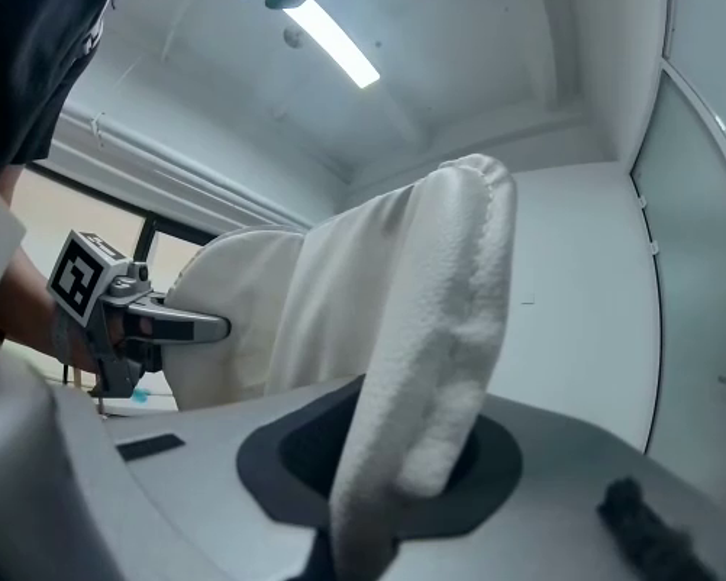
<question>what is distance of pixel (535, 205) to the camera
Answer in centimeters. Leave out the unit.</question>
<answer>144.2</answer>
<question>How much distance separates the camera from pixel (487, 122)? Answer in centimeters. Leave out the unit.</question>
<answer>192.4</answer>
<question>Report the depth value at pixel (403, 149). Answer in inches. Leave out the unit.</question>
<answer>105.4</answer>
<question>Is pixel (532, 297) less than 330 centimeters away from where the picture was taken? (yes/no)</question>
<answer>Yes.</answer>
